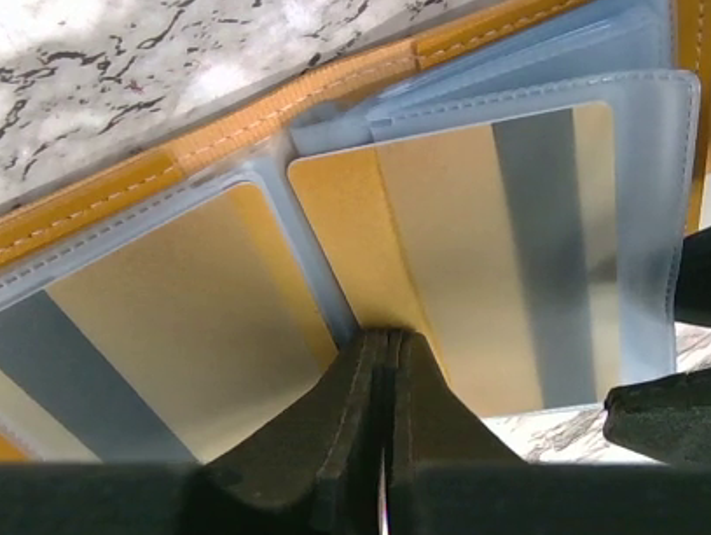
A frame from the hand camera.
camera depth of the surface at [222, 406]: 5.5 inches
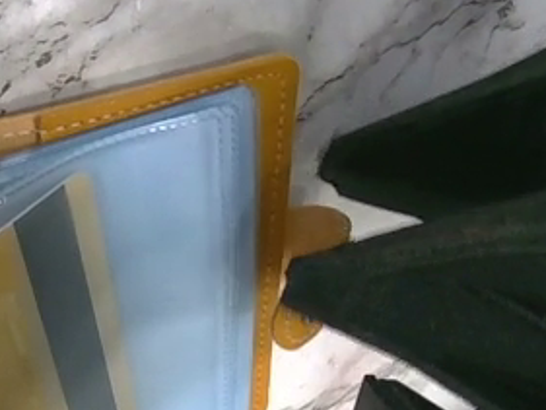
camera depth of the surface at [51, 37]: 5.1 inches
